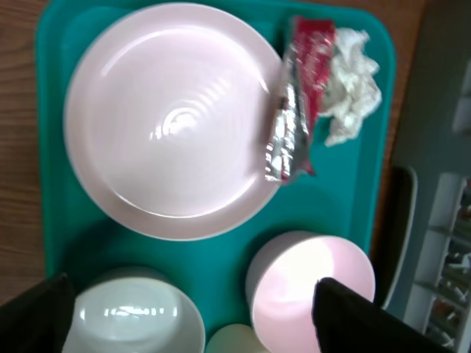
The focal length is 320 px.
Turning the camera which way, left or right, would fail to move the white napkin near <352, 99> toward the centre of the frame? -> Left
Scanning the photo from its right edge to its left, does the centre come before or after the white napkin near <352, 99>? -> After
